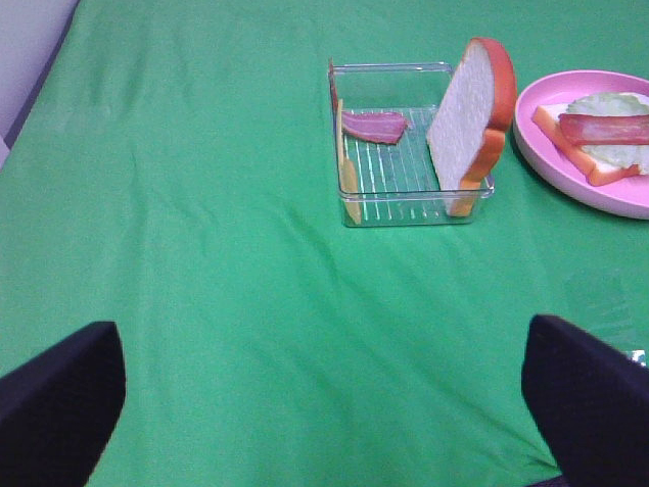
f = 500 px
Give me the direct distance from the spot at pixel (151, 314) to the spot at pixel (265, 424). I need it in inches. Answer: 5.0 in
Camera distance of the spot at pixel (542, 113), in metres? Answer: 0.534 m
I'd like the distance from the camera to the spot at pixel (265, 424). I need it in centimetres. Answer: 35.6 cm
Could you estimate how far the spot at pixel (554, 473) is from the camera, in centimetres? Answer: 34.1 cm
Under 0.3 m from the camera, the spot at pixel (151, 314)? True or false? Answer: false
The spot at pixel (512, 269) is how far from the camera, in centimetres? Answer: 43.8 cm
